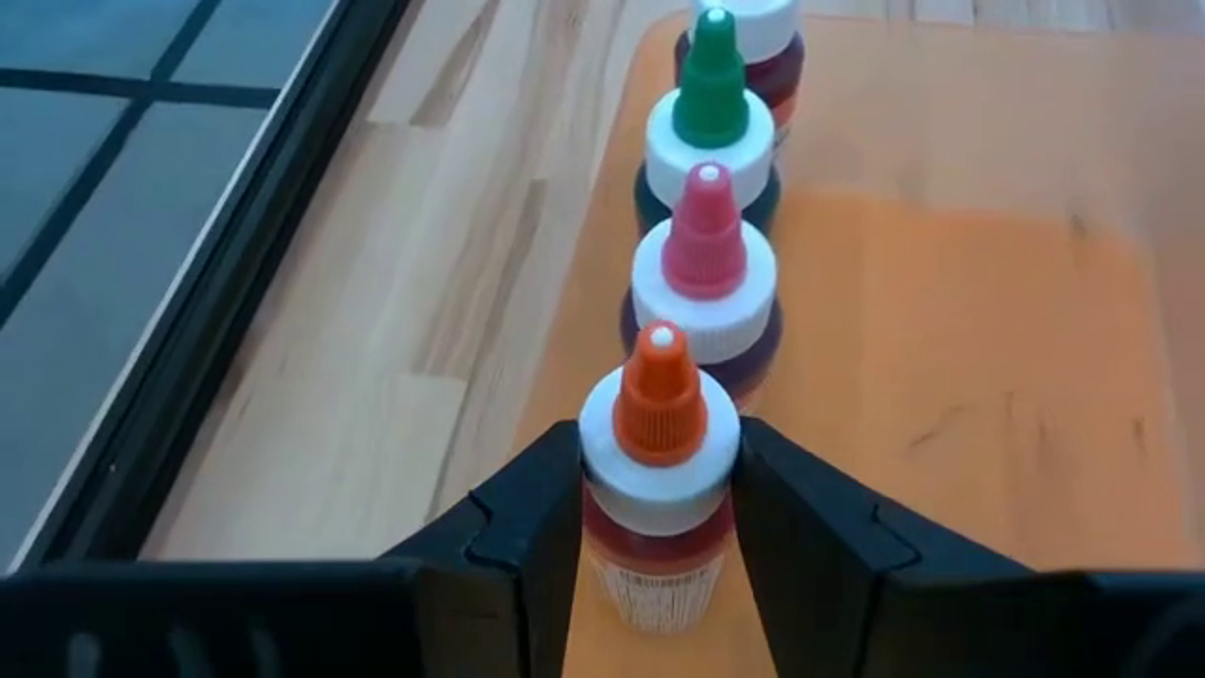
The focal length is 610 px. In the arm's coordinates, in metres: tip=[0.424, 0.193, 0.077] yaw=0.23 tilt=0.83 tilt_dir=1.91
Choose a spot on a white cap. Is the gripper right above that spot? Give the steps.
White cap: at (659, 500)
Where the gripper would land: (662, 451)
Error right in the image ≈ -0.001 m
Error up in the image ≈ -0.011 m
Image right, in the arm's axes = (cos(yaw), sin(yaw)) = (cos(0.23), sin(0.23)) = (0.974, 0.228)
Image up, in the arm's axes = (-sin(yaw), cos(yaw)) = (-0.228, 0.974)
Move = error right * image right + error up * image up = -0.001 * (0.974, 0.228) + (-0.011) * (-0.228, 0.974) = (0.002, -0.011) m
Goal = tip + move = (0.424, 0.193) + (0.002, -0.011) = (0.426, 0.182) m
Length of the move = sqrt(0.002^2 + (-0.011)^2) = 0.011 m
Lined up (within 0.02 m)? 0.011 < 0.02, so yes
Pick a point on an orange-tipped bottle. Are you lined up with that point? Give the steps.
Orange-tipped bottle: at (659, 422)
Where the gripper would land: (662, 451)
Error right in the image ≈ 0.001 m
Error up in the image ≈ -0.002 m
Image right, in the arm's axes = (cos(yaw), sin(yaw)) = (cos(0.23), sin(0.23)) = (0.974, 0.228)
Image up, in the arm's axes = (-sin(yaw), cos(yaw)) = (-0.228, 0.974)
Move = error right * image right + error up * image up = 0.001 * (0.974, 0.228) + (-0.002) * (-0.228, 0.974) = (0.001, -0.002) m
Goal = tip + move = (0.424, 0.193) + (0.001, -0.002) = (0.425, 0.191) m
Length of the move = sqrt(0.001^2 + (-0.002)^2) = 0.002 m
Lined up (within 0.02 m)? 0.002 < 0.02, so yes
